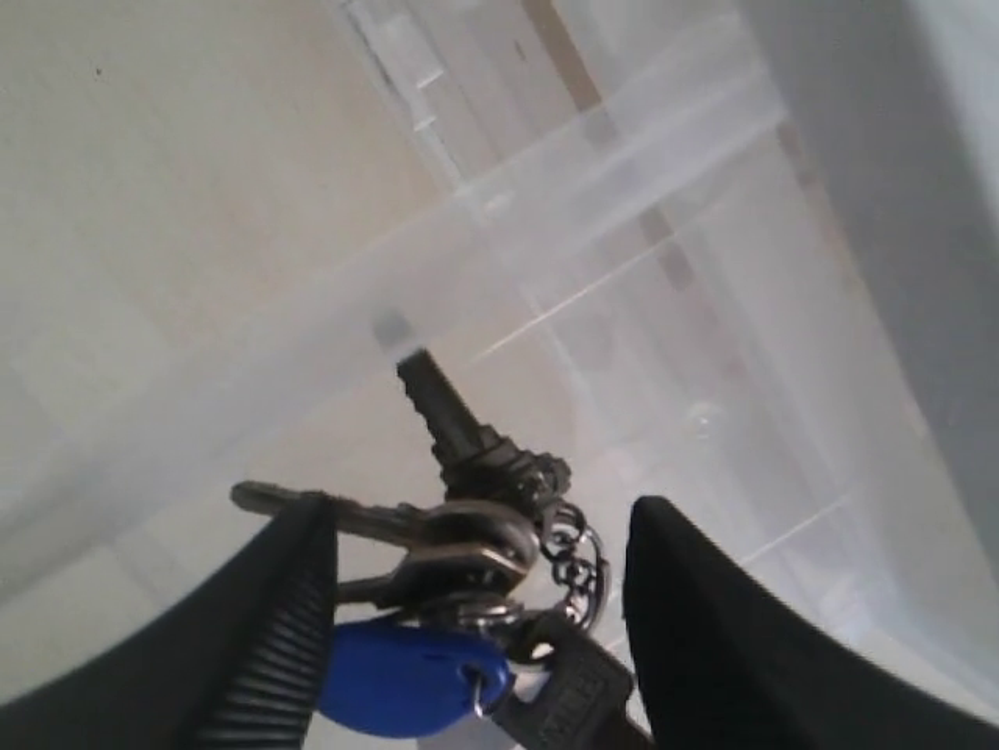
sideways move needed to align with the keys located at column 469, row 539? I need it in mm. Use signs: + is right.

-4

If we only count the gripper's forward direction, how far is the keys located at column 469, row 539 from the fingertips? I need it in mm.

14

